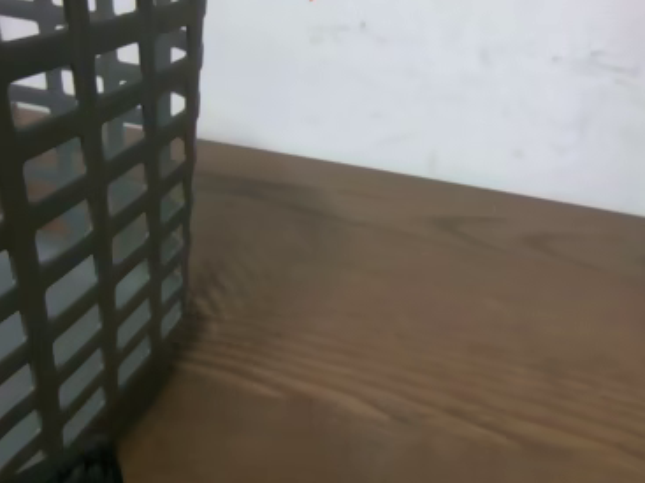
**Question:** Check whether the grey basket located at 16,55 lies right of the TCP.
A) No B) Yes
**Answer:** A

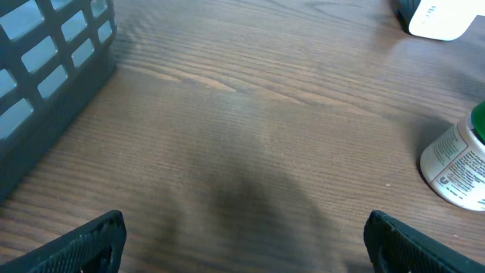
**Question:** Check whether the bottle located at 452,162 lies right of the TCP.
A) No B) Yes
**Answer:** B

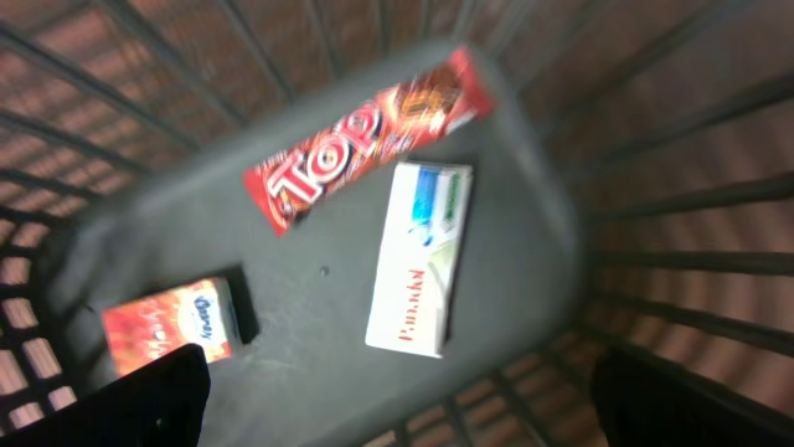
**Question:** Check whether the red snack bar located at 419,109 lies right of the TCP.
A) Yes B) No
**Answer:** A

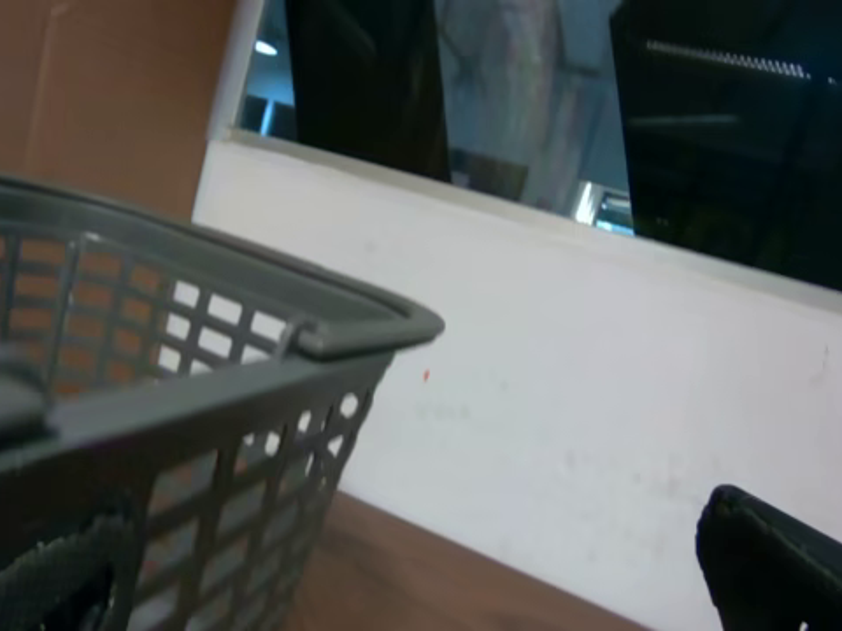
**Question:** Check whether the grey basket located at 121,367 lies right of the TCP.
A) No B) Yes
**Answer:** A

